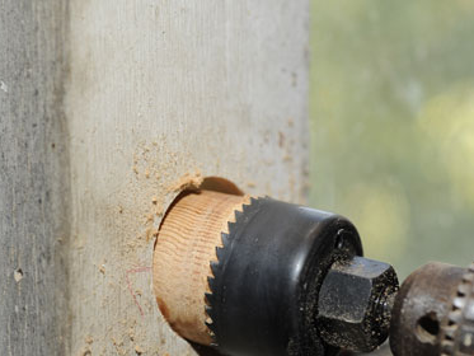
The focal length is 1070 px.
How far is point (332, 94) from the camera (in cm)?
41.1
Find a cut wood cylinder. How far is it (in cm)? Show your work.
Pixel: (191, 257)
Opposite edges: (176, 331), (205, 190)
Apparent size = √((205 - 176)² + (331 - 190)²) = 144 px
True size ≈ 4.6 cm
Depth = focal length × true size / apparent size = 1070 × 4.6 / 144 = 34.2 cm
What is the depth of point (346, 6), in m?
0.412
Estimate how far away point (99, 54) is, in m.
0.316
